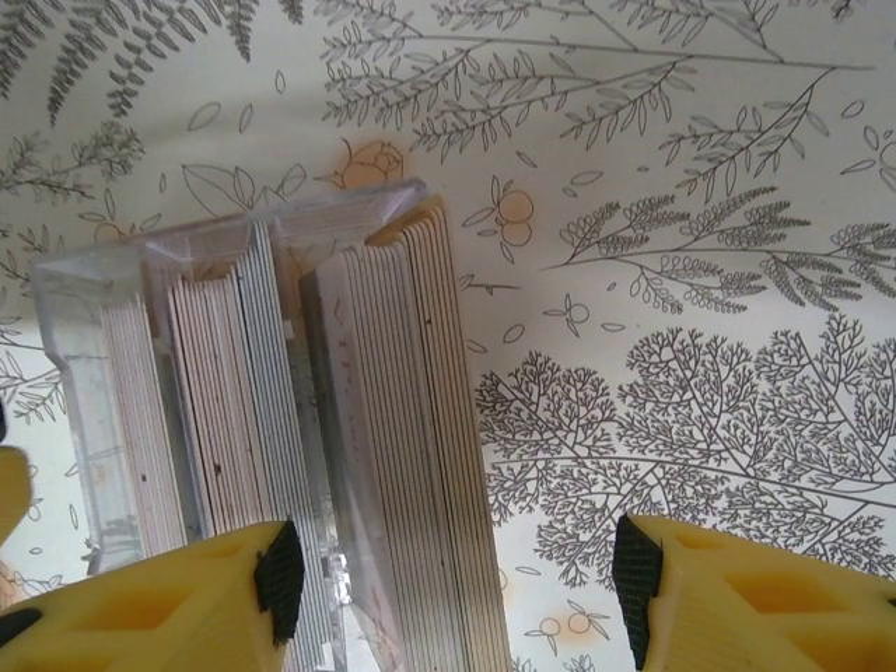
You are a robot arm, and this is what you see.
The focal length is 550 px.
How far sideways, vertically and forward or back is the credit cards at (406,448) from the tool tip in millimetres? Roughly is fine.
Left by 9 mm, up by 14 mm, forward by 8 mm

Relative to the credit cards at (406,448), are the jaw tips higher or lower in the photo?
Lower

